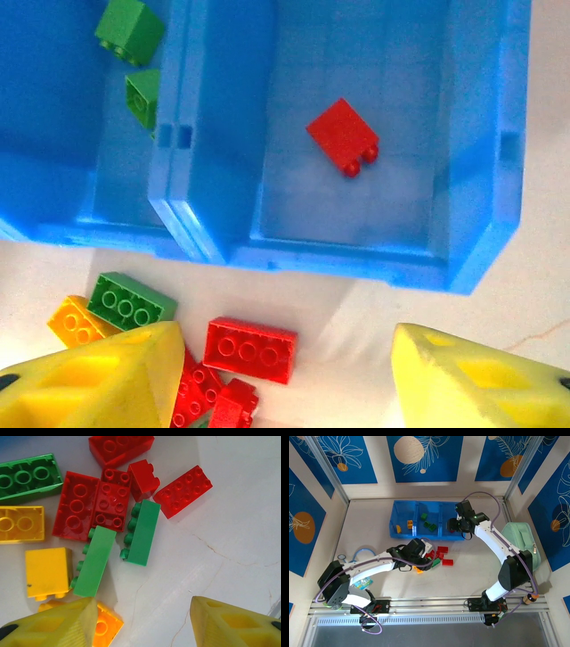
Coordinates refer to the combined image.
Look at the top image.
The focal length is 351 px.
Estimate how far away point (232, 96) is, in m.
0.207
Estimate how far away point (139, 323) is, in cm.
26.7
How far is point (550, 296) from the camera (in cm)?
22.6
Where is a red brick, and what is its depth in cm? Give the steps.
Pixel: (251, 350)
Endpoints: (206, 339), (292, 359)
Size in the image = sqrt((292 - 206)^2 + (359 - 339)^2) = 88 px
True size ≈ 6.4 cm
Distance = focal length * true size / size in the image = 351 * 6.4 / 88 = 25.5 cm
